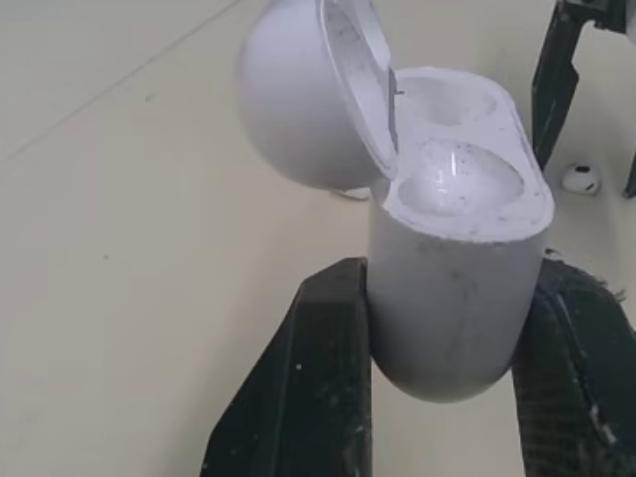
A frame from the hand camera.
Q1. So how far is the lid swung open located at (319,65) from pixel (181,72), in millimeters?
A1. 309 mm

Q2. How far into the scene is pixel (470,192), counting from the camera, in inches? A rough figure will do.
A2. 3 in

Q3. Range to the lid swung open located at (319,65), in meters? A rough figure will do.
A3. 0.07 m

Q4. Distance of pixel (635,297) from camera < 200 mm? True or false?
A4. false

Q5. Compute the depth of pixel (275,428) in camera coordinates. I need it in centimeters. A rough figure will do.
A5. 6 cm

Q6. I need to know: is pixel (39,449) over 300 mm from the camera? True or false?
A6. false

